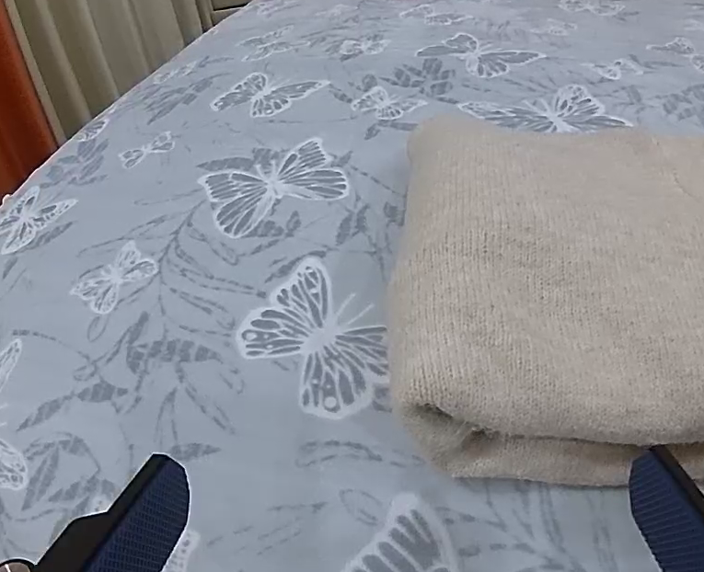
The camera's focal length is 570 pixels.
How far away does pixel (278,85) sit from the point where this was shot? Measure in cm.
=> 62.0 centimeters
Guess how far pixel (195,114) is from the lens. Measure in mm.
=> 599 millimeters
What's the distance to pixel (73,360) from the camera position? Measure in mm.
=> 338 millimeters
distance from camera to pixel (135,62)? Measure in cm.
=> 151.4 centimeters
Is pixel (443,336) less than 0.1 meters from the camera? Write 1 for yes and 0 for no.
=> 0
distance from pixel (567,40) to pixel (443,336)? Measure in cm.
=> 59.5 centimeters
